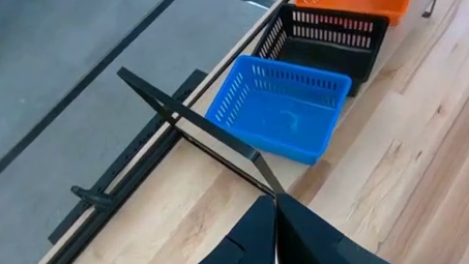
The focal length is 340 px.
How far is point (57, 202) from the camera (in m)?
1.612
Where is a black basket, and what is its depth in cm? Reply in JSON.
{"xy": [326, 39], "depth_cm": 52.6}
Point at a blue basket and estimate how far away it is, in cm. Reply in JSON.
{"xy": [277, 101], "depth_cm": 46.7}
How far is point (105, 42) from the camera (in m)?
2.096
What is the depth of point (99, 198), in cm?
48.0
